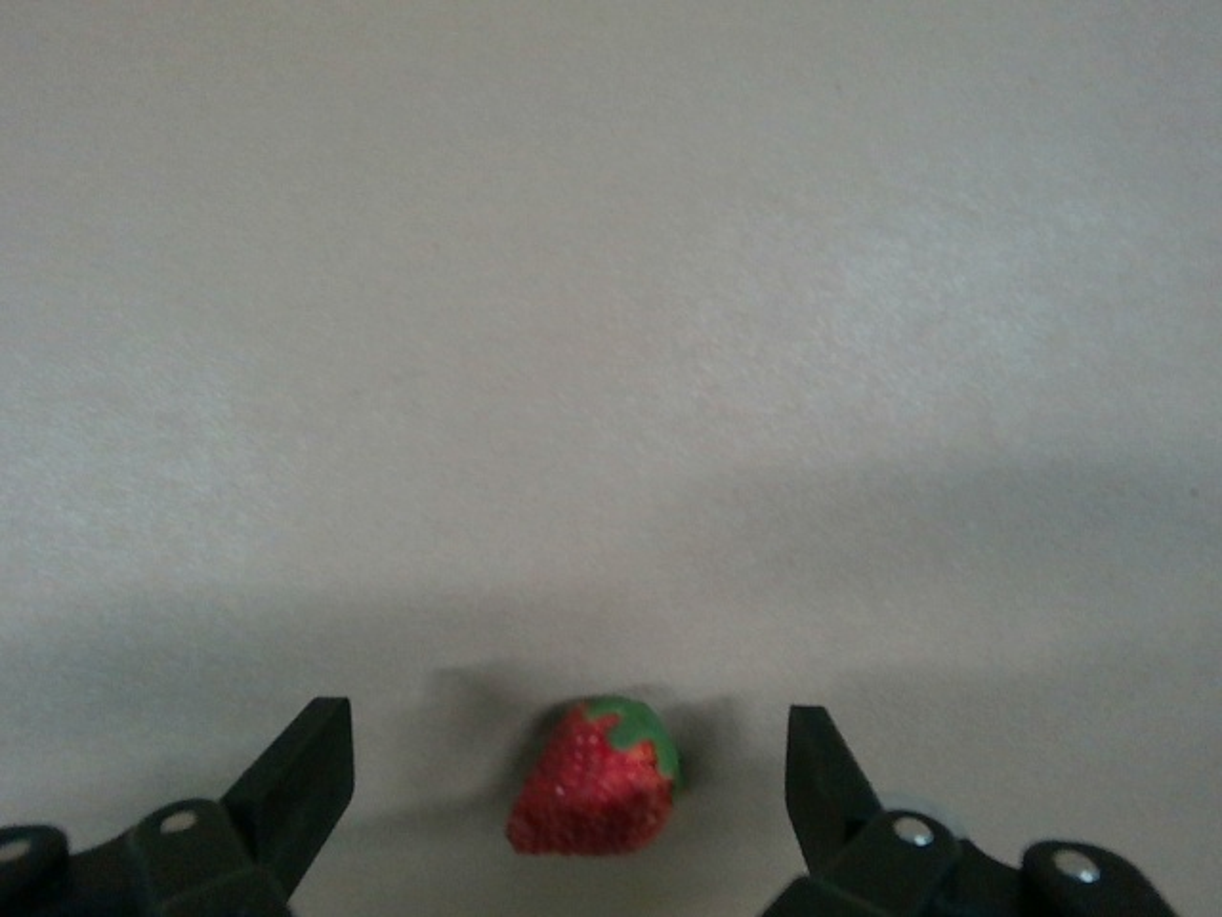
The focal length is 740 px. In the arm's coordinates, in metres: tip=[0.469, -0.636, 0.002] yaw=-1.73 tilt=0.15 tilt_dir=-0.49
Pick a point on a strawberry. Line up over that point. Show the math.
Strawberry: at (604, 778)
Where the gripper would land: (570, 746)
Gap right in the picture ≈ 0.008 m
Gap up in the picture ≈ -0.003 m
Picture right, in the arm's axes = (cos(yaw), sin(yaw)) = (cos(-1.73), sin(-1.73)) = (-0.159, -0.987)
Picture up, in the arm's axes = (-sin(yaw), cos(yaw)) = (0.987, -0.159)
Move = gap right * picture right + gap up * picture up = 0.008 * (-0.159, -0.987) + (-0.003) * (0.987, -0.159) = (-0.004, -0.007) m
Target = tip + move = (0.469, -0.636) + (-0.004, -0.007) = (0.465, -0.643) m
Distance to move = sqrt((-0.004)^2 + (-0.007)^2) = 0.008 m
Lined up before the move (within 0.02 m)? 0.008 < 0.02, so yes
